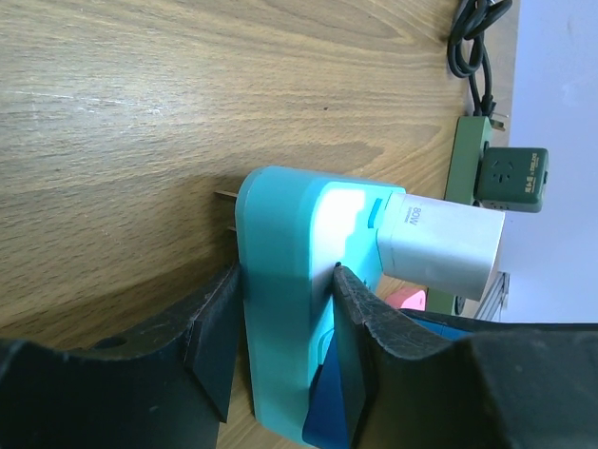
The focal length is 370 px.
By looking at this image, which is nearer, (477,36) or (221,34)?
(221,34)

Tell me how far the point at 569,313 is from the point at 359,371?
2.984 ft

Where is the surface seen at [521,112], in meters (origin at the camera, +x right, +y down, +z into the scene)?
(0.424, -0.213, 0.701)

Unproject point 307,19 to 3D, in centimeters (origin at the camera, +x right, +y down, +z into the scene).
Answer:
(0.4, -10.2, 18.5)

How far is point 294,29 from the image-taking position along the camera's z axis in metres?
0.178

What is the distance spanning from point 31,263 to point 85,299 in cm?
1.9

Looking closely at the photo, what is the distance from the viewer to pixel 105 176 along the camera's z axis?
115mm

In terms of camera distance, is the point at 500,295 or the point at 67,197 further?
the point at 500,295

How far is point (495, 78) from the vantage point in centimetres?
55.1

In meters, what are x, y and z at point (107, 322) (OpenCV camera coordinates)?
(-0.063, 0.032, 0.121)

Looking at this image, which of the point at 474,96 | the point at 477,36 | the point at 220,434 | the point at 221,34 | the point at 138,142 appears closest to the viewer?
the point at 220,434

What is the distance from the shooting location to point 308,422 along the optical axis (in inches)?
5.80

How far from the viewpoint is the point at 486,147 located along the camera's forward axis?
40.4 centimetres

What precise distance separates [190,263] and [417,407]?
0.115 meters

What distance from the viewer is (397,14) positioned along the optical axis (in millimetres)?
266

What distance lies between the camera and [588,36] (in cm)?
62.3

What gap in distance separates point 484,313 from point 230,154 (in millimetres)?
679

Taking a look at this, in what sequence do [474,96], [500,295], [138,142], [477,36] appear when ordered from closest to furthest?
[138,142], [477,36], [474,96], [500,295]

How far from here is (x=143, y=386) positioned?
5.3 cm

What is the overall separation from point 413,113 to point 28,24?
0.271m

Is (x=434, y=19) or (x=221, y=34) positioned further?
(x=434, y=19)

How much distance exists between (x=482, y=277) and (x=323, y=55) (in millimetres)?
138

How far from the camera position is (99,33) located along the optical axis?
4.32 inches
